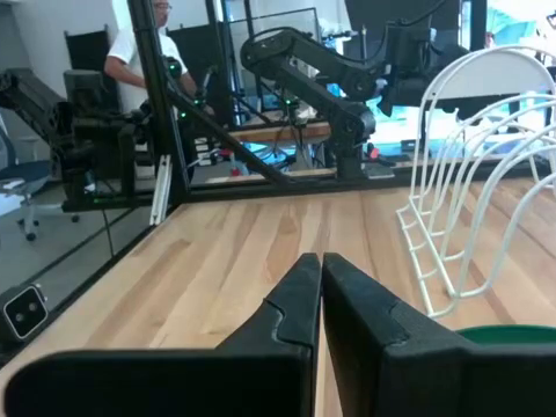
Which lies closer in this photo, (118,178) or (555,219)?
(555,219)

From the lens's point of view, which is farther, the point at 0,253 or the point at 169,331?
the point at 0,253

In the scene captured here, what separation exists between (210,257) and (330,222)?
0.200 meters

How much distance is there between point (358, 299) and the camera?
75 millimetres

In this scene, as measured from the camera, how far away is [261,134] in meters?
2.079

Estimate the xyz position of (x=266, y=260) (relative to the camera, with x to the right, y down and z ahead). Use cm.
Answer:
(-1.4, 7.0, 52.1)

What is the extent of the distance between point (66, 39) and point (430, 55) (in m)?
4.815

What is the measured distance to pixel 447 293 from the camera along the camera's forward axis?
392 millimetres

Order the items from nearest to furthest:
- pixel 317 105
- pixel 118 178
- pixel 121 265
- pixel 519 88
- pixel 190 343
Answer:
pixel 190 343
pixel 519 88
pixel 121 265
pixel 317 105
pixel 118 178

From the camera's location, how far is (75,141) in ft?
2.566

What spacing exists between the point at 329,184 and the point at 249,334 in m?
0.698

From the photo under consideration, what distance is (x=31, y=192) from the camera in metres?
3.380

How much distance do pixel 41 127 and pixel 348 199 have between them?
63.2cm

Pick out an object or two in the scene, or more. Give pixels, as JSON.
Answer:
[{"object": "rack", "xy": [506, 174]}]

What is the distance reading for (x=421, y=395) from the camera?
0.045 metres

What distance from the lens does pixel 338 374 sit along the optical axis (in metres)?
0.086

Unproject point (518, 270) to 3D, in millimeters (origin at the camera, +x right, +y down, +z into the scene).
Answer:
(272, 70, 412)

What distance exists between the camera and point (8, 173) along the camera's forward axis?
333.7cm
